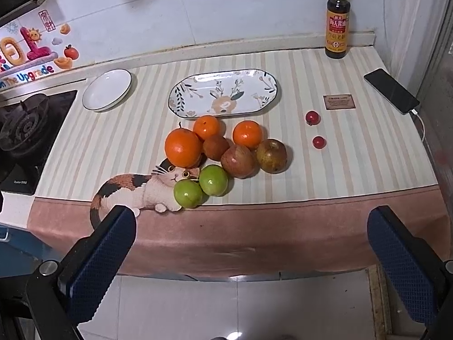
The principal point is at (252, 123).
1. Locate the small card in 3D relative to the camera. Output x, y, z in cm, where the axes are x right, y down, z forward.
(21.7, -6.6, 66.5)
2. Find the sauce bottle in the camera frame (x right, y down, z forward) and report its coordinates in cm.
(22.6, -28.4, 66.6)
3. so where's the phone relative to the camera? x, y, z please, in cm, axes x right, y down, z forward.
(36.5, -9.6, 65.7)
